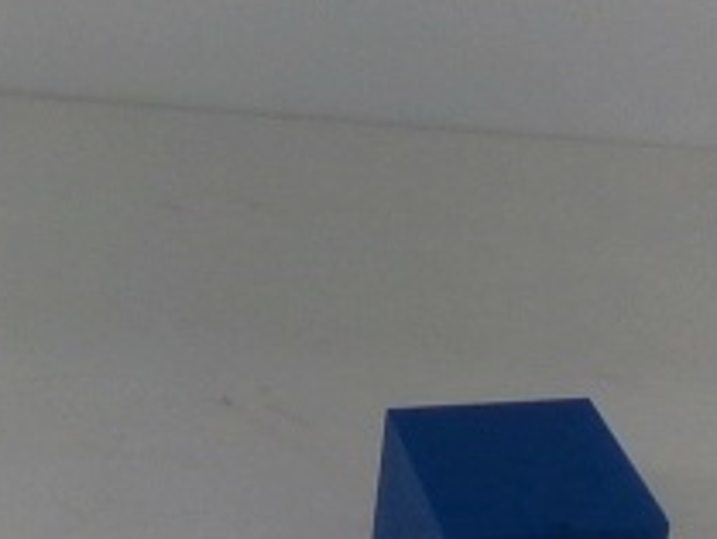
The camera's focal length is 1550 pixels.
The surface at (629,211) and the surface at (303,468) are 23cm apart.
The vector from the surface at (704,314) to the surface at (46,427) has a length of 23cm.
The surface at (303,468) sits 43cm from the camera.
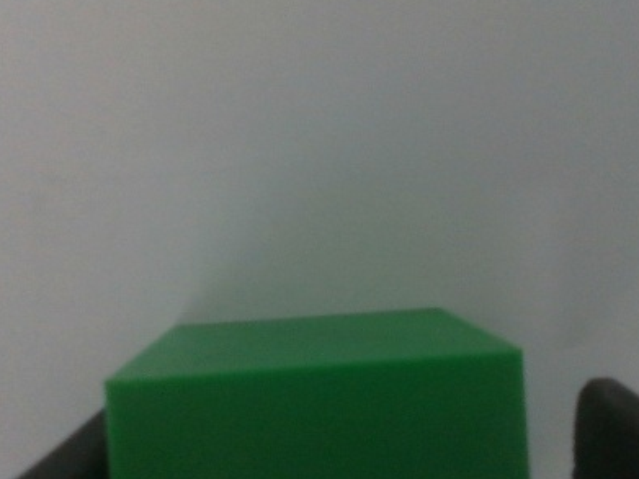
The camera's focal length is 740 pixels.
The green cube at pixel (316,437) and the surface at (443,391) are 2cm apart.
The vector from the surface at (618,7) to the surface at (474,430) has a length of 10cm.
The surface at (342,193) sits 14cm from the camera.
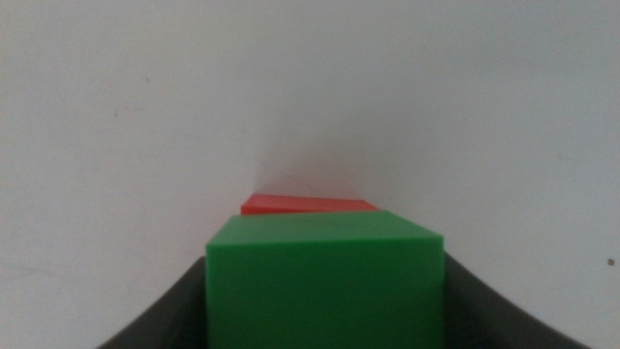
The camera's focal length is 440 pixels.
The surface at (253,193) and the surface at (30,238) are 9cm apart.
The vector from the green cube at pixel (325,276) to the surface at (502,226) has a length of 13cm.
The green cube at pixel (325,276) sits 9cm from the camera.
